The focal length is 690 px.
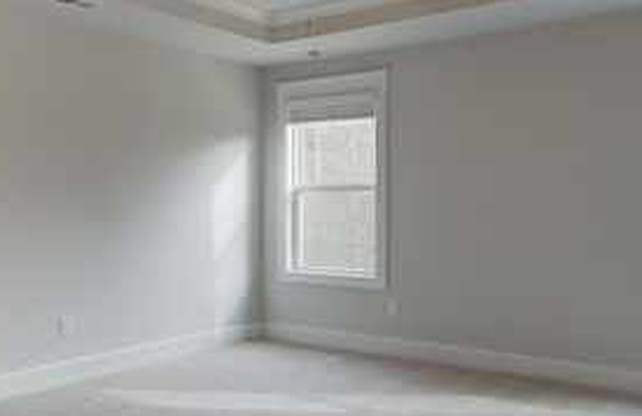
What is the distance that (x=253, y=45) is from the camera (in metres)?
5.43

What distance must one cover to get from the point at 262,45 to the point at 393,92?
1.11 meters

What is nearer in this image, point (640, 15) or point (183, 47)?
point (640, 15)

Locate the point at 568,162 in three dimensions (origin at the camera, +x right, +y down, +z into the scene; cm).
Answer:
(168, -31, 471)

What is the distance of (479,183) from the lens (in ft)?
16.8

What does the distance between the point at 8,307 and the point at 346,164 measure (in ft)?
9.54

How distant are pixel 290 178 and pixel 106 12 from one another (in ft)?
7.38

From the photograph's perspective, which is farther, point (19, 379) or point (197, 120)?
point (197, 120)

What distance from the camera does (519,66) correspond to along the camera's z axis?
4912mm

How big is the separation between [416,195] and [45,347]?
2931 millimetres

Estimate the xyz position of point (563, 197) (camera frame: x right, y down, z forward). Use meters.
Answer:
(1.66, -0.07, 4.74)

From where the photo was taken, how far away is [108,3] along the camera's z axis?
431 centimetres

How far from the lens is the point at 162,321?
534 centimetres

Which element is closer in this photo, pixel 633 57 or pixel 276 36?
pixel 633 57

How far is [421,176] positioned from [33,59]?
2915 millimetres

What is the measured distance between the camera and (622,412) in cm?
400

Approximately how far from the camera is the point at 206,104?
5711 mm

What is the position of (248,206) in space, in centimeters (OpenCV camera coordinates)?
(-66, -1, 617)

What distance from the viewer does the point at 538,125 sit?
4839 millimetres

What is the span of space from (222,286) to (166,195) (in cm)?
101

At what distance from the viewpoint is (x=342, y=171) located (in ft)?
19.5
